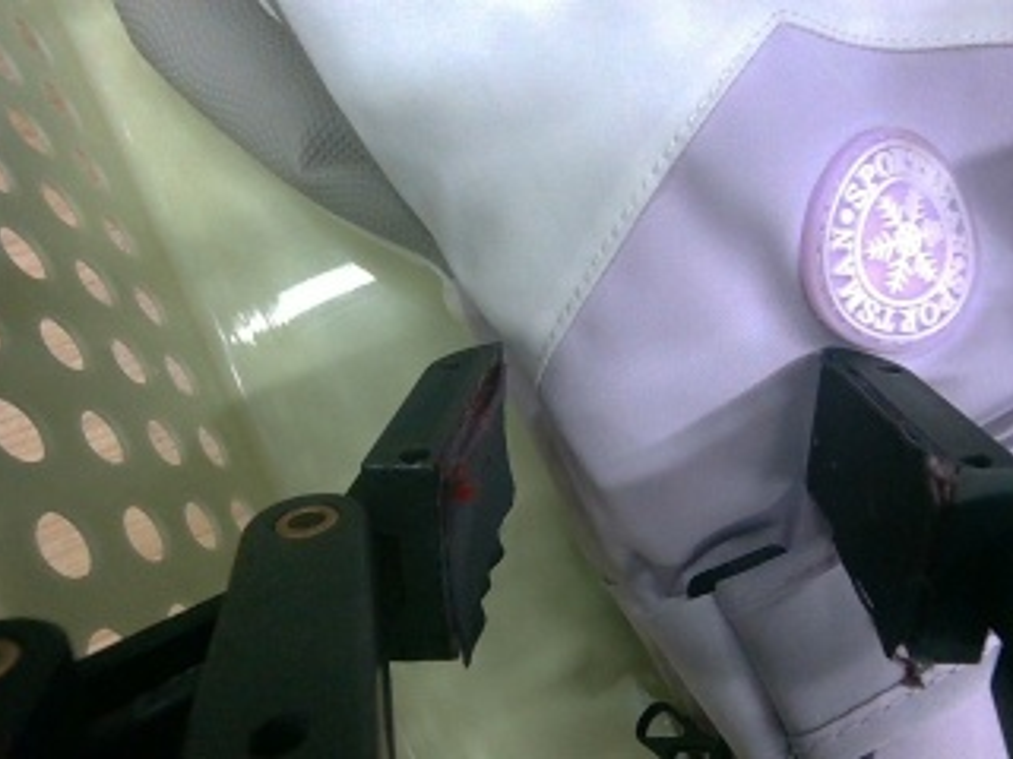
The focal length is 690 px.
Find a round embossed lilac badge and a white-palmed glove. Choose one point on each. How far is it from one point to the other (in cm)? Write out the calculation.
Round embossed lilac badge: pixel (891, 235), depth ≈ 8.9 cm
White-palmed glove: pixel (726, 185), depth ≈ 8.5 cm
Offset across the image ≈ 2.3 cm
Depth offset = 8.9 - 8.5 = 0.4 cm
Total distance = √(offset across the image² + depth offset²) = √(2.3² + 0.4²) = 2.3 cm
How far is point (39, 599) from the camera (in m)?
0.073
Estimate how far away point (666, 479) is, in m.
0.089
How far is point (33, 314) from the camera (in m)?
0.095
